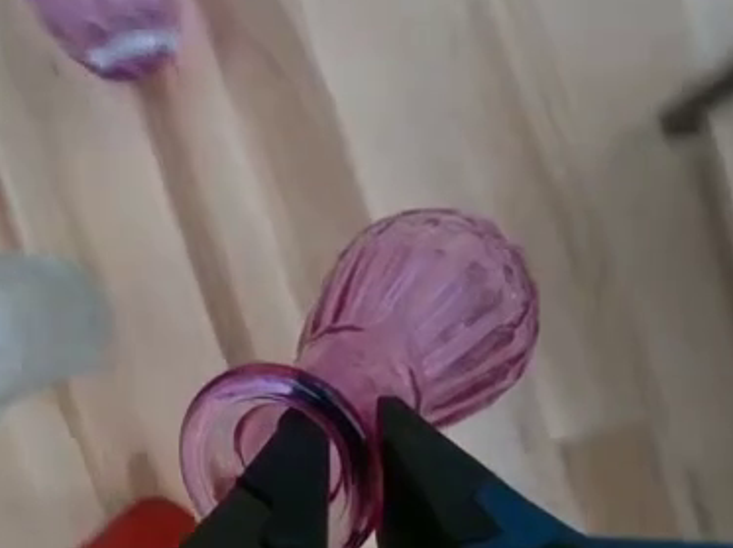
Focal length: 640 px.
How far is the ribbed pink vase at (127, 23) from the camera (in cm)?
25.5
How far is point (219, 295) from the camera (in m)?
0.30
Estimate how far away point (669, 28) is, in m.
0.24
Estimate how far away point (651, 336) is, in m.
0.25
